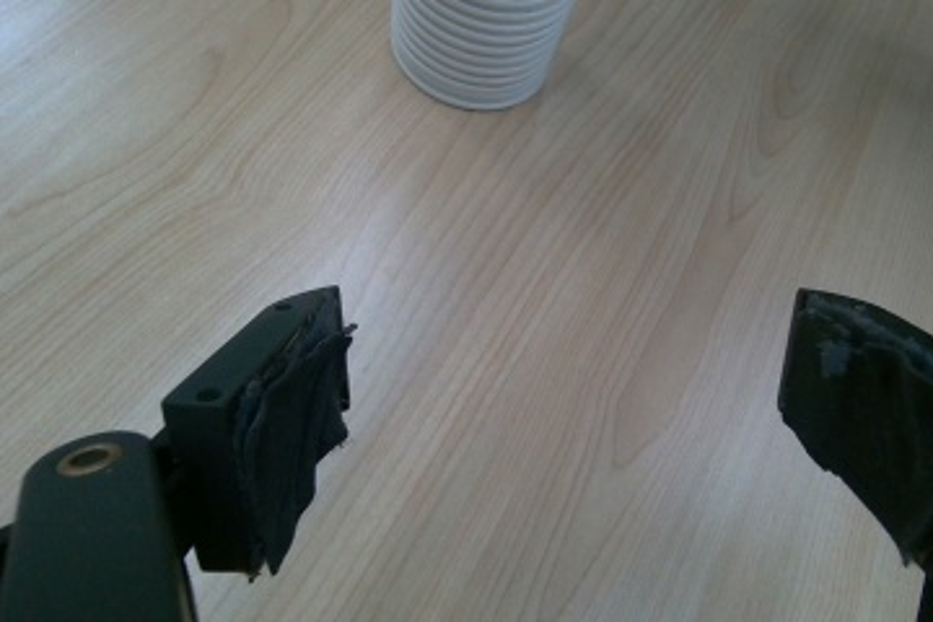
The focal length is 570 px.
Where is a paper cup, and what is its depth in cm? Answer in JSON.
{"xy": [475, 45], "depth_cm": 21.6}
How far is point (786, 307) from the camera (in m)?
0.246
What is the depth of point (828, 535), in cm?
21.2
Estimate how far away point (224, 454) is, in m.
0.065
